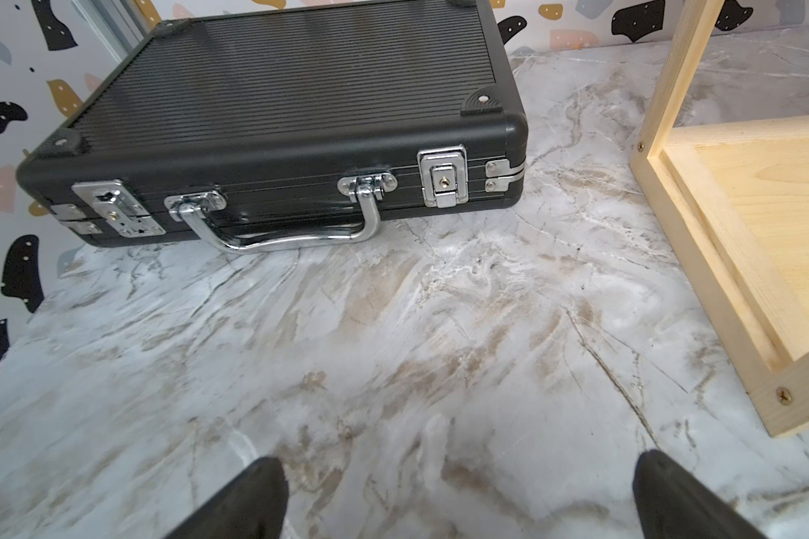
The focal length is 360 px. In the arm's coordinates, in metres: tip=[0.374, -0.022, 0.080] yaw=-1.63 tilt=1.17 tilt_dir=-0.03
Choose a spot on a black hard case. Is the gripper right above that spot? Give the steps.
Black hard case: pixel (283, 112)
Going straight down, the gripper lands at: (469, 515)
Gap right in the picture: about -0.108 m
Gap up in the picture: about 0.189 m
Picture right, in the arm's axes = (cos(yaw), sin(yaw)) = (cos(-1.63), sin(-1.63)) = (-0.059, -0.998)
Picture up, in the arm's axes = (-sin(yaw), cos(yaw)) = (0.998, -0.059)
Move = gap right * picture right + gap up * picture up = -0.108 * (-0.059, -0.998) + 0.189 * (0.998, -0.059) = (0.195, 0.097) m
New position = tip + move = (0.374, -0.022) + (0.195, 0.097) = (0.569, 0.075) m
Distance to move = sqrt(0.195^2 + 0.097^2) = 0.218 m
Lined up (within 0.02 m)? 0.218 >= 0.02, so no
